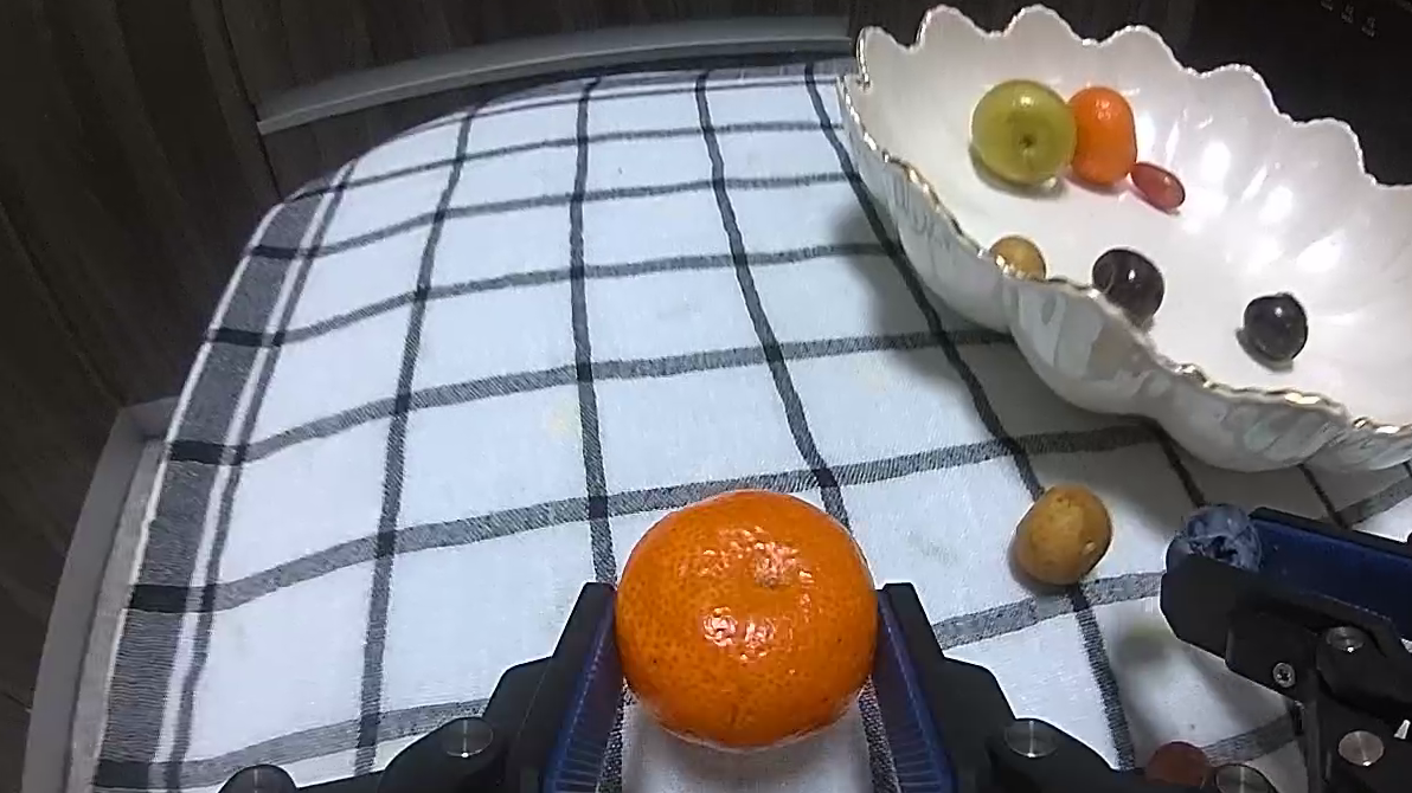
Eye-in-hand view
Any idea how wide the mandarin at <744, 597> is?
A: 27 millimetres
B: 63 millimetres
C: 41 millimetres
C
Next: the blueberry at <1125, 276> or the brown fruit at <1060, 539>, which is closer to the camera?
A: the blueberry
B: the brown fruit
B
